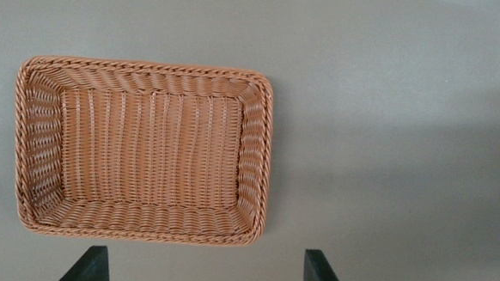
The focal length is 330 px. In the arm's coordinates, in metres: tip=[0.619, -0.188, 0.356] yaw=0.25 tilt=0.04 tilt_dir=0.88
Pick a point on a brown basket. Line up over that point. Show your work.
Brown basket: pixel (143, 150)
Going straight down, the gripper lands at: (213, 167)
Error right in the image ≈ -0.106 m
Error up in the image ≈ 0.028 m
Image right, in the arm's axes = (cos(yaw), sin(yaw)) = (cos(0.25), sin(0.25)) = (0.969, 0.247)
Image up, in the arm's axes = (-sin(yaw), cos(yaw)) = (-0.247, 0.969)
Move = error right · image right + error up · image up = -0.106 · (0.969, 0.247) + 0.028 · (-0.247, 0.969) = (-0.110, 0.001) m
Goal = tip + move = (0.619, -0.188) + (-0.110, 0.001) = (0.509, -0.187) m
Length of the move = √((-0.110)² + 0.001²) = 0.110 m
Lined up to begin with (within 0.02 m)? 0.110 ≥ 0.02, so no
